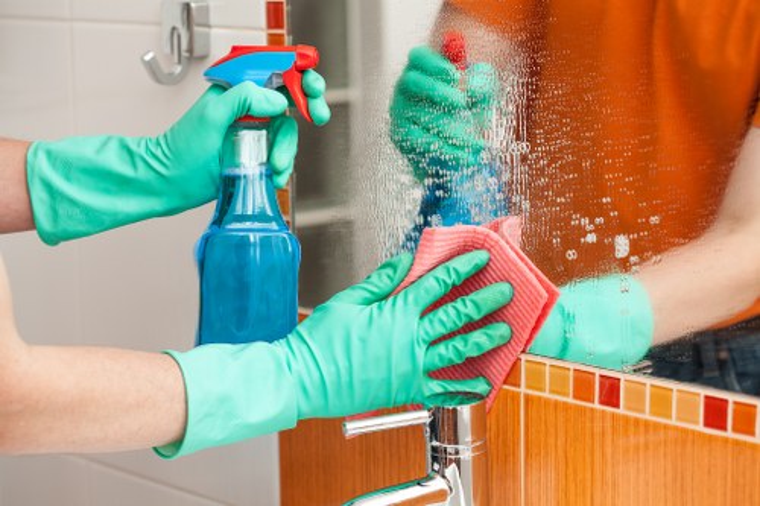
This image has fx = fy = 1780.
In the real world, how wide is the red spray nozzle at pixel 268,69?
Around 0.03 m
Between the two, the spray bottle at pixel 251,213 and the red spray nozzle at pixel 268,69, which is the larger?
The spray bottle
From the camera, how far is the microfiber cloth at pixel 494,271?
Around 1.45 m
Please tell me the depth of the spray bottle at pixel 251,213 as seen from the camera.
Around 1.50 m
